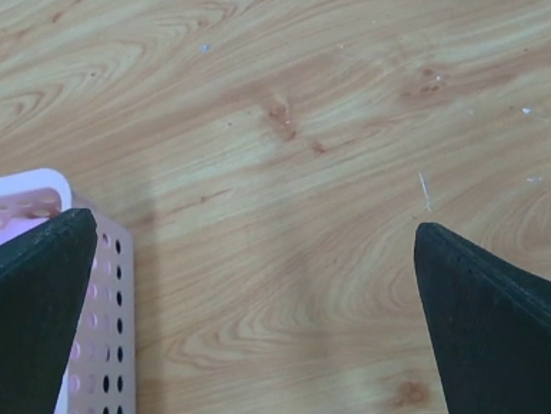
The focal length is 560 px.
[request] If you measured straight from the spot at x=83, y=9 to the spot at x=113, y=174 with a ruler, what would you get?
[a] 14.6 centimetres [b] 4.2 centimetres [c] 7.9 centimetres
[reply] a
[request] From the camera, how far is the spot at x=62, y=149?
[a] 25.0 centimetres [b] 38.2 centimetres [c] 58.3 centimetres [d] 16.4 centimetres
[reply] b
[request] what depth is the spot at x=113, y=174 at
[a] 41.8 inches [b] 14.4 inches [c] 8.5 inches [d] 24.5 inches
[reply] b
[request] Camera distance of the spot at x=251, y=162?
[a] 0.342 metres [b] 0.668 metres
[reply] a
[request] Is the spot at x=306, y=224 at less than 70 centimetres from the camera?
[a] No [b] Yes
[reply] b
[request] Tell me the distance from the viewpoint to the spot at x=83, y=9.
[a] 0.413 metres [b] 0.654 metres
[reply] a
